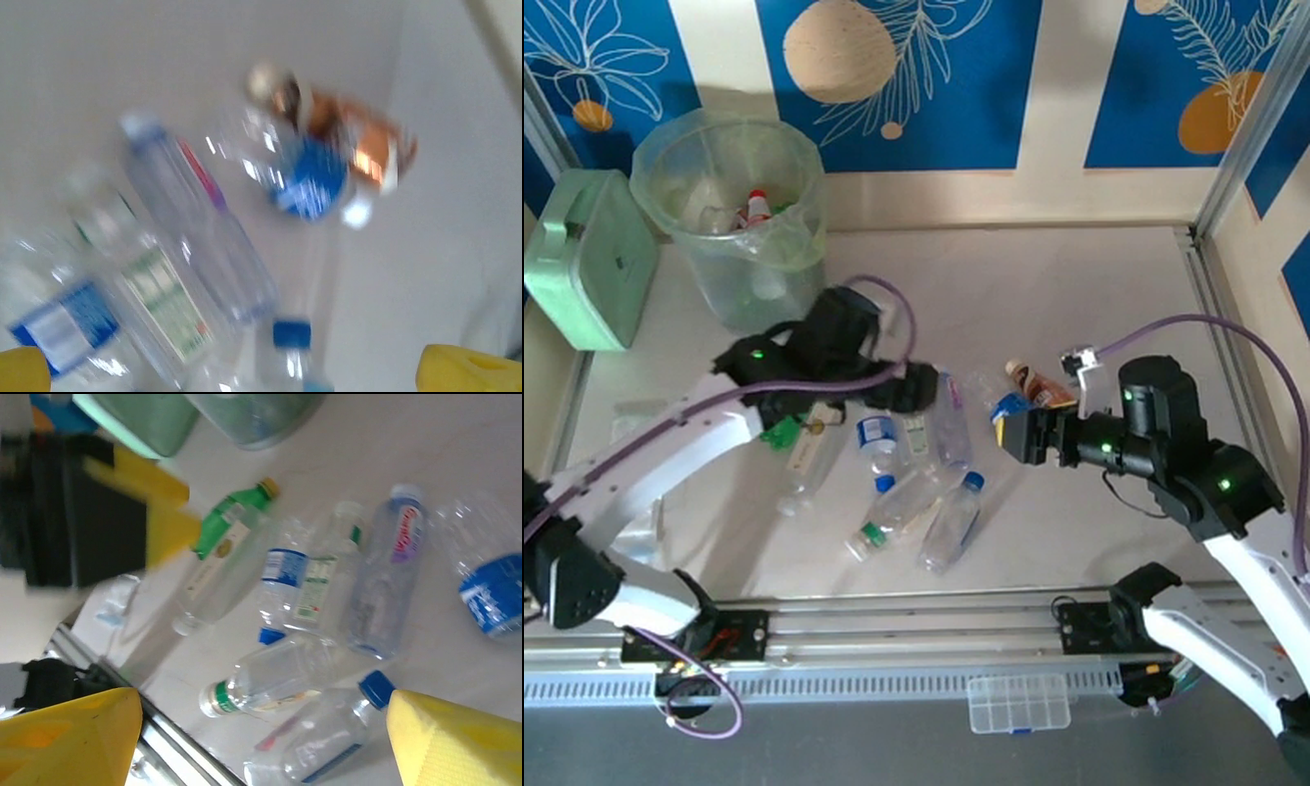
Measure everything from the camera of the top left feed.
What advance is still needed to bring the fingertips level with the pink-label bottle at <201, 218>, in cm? 18.6 cm.
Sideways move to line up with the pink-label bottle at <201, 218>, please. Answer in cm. 2.1 cm left.
